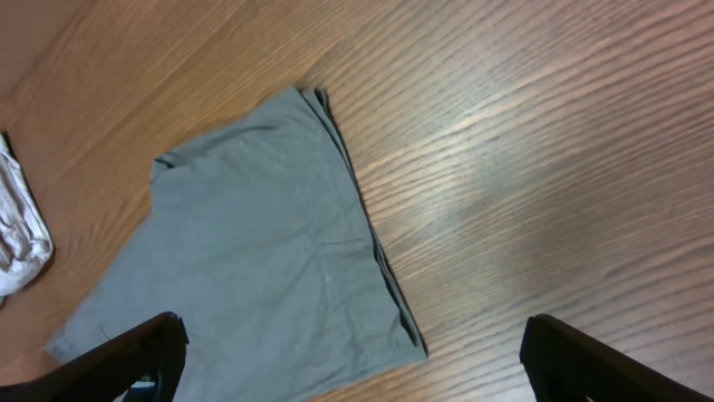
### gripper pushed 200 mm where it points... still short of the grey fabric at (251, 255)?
Yes

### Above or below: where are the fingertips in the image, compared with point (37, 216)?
Below

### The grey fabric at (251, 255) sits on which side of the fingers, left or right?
Left

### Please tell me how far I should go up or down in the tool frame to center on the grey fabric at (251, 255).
Down 160 mm

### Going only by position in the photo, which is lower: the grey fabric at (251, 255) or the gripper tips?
The gripper tips

